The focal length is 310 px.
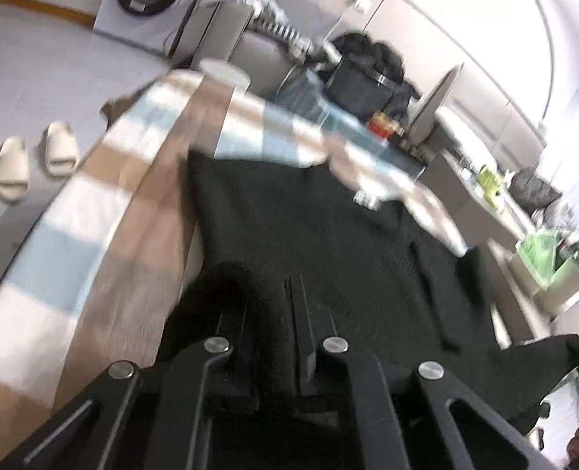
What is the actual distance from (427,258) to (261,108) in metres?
0.44

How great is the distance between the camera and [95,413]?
5.4 cm

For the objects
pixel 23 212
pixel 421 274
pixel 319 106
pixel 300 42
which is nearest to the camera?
pixel 421 274

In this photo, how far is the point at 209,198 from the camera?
0.32 metres

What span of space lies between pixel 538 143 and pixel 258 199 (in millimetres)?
4714

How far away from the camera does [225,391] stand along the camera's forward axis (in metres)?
0.07

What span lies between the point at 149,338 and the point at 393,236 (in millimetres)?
398

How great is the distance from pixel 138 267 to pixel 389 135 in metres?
1.44

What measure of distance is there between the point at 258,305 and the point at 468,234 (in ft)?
3.71

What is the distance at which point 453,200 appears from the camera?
1110mm

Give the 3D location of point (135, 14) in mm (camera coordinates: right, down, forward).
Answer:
(-1097, -1565, 1630)

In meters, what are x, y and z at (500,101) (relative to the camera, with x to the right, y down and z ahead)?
(2.542, -1.517, 2.864)

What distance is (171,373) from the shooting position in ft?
0.22

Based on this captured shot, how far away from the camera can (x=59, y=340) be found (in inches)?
6.16

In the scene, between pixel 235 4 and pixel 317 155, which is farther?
pixel 235 4

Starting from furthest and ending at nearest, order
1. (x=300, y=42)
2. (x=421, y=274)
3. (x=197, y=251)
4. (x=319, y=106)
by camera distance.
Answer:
(x=300, y=42), (x=319, y=106), (x=421, y=274), (x=197, y=251)

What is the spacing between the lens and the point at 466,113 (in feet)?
9.75

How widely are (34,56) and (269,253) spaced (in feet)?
6.51

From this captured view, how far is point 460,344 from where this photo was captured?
38.7 centimetres

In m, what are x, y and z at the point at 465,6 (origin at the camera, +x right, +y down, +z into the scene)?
(1.785, -2.197, 2.107)

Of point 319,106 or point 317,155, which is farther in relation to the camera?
point 319,106

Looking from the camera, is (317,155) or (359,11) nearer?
(317,155)

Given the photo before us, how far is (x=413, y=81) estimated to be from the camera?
265.6 cm
